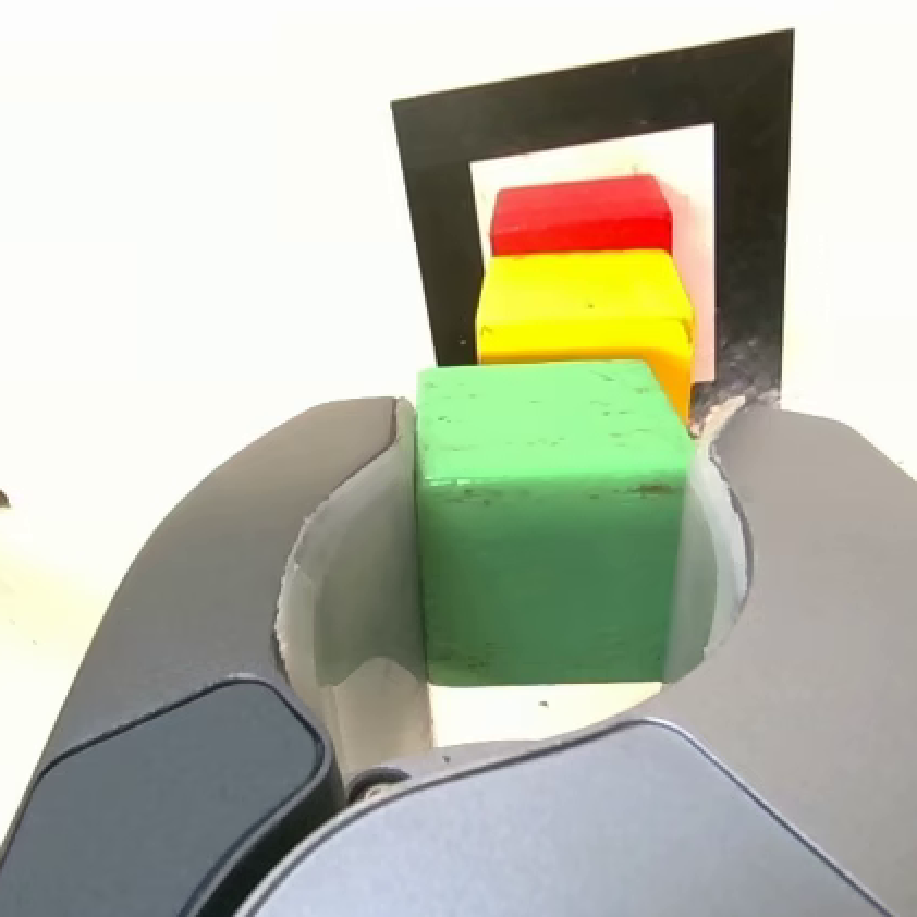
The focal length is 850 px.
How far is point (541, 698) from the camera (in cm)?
31.8
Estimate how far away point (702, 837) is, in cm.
5.4
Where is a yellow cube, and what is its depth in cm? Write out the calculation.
Pixel: (549, 306)
Edges: (477, 324), (694, 337)
Size in pixels = √((694 − 477)² + (337 − 324)²) = 217 px
True size ≈ 3.9 cm
Depth = focal length × true size ÷ size in pixels = 850 × 3.9 ÷ 217 = 15.3 cm
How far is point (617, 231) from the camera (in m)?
0.187
